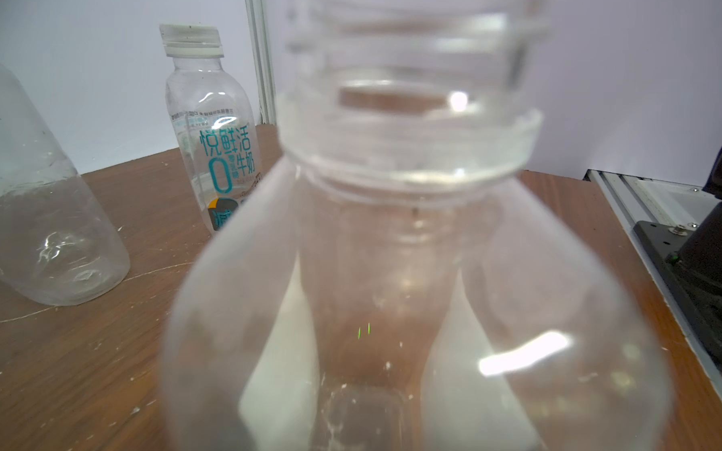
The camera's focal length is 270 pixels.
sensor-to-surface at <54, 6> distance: 36.7 centimeters
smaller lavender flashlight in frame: no
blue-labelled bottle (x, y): <211, 135>
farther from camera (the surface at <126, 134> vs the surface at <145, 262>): the surface at <126, 134>
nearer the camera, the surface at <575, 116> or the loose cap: no loose cap visible
